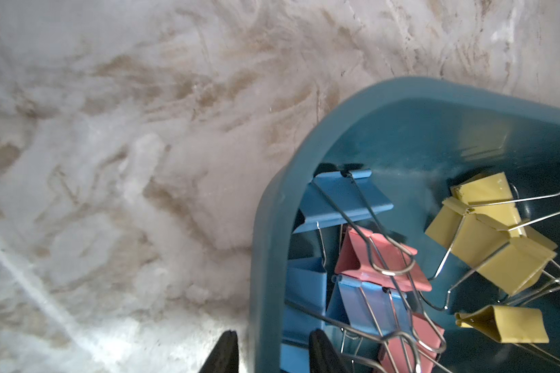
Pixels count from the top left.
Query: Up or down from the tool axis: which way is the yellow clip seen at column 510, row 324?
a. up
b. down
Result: b. down
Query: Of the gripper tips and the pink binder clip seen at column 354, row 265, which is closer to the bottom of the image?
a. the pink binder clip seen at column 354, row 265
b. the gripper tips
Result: b. the gripper tips
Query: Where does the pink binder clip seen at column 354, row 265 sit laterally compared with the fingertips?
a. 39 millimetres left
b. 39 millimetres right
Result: b. 39 millimetres right
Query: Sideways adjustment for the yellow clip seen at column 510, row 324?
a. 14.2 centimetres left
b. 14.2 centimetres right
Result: b. 14.2 centimetres right
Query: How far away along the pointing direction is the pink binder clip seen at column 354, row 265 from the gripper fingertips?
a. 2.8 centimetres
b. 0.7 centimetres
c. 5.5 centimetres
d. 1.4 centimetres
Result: a. 2.8 centimetres
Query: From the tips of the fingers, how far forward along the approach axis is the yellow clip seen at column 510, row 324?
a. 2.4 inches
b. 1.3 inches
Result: b. 1.3 inches
